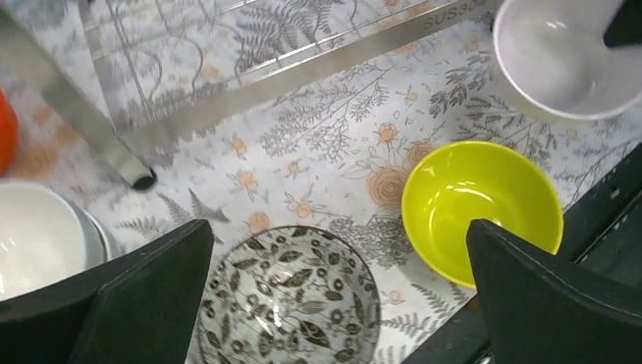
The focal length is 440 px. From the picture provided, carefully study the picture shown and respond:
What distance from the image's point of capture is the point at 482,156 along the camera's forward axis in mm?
332

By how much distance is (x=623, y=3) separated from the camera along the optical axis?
0.925ft

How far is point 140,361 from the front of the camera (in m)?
0.10

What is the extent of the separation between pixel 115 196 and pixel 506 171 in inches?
12.97

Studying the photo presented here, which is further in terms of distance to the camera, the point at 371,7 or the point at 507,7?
the point at 371,7

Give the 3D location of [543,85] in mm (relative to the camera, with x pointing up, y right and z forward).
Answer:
(74, 171, 322)

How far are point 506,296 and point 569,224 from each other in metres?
0.28

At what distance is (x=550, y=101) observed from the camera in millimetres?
314

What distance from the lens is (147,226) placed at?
14.91 inches

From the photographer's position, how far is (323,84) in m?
0.43

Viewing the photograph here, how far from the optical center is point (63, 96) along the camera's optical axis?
0.29m

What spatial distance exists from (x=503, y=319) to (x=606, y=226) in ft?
0.97

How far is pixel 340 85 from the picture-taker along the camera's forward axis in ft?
1.39

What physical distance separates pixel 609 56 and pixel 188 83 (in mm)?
371

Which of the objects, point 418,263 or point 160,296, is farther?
point 418,263

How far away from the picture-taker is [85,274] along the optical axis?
0.324 feet

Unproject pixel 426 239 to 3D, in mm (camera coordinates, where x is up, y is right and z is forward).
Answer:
(-44, 82, 336)

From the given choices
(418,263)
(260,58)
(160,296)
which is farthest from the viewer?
(260,58)

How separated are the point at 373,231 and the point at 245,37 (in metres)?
0.25

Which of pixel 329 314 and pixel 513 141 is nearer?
pixel 329 314

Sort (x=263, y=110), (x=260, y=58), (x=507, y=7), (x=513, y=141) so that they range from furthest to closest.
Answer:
(x=260, y=58)
(x=263, y=110)
(x=513, y=141)
(x=507, y=7)

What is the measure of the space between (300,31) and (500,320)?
401 mm

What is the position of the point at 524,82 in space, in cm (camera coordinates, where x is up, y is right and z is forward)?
(7.6, 15.5, 32.1)
